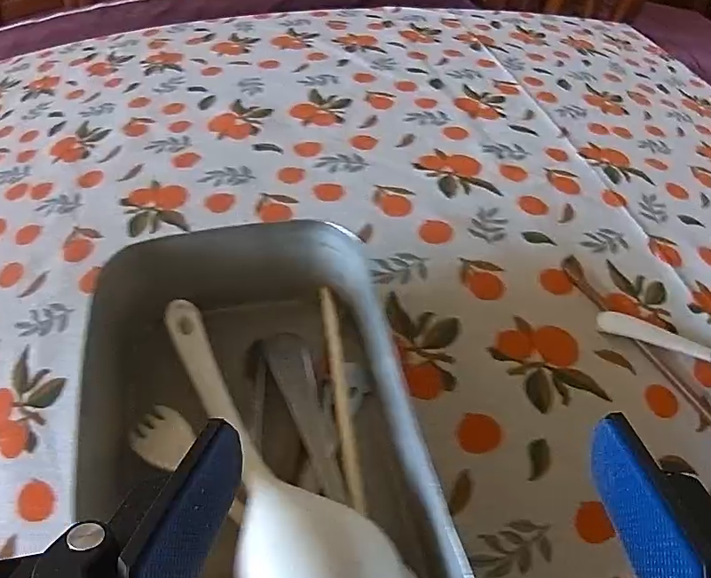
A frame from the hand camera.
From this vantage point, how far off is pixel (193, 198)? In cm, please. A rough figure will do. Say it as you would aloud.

thirty-five centimetres

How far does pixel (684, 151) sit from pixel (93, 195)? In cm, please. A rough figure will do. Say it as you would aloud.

fifty centimetres

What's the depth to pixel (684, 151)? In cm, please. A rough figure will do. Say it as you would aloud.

forty-two centimetres

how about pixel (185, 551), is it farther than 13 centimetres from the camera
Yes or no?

no

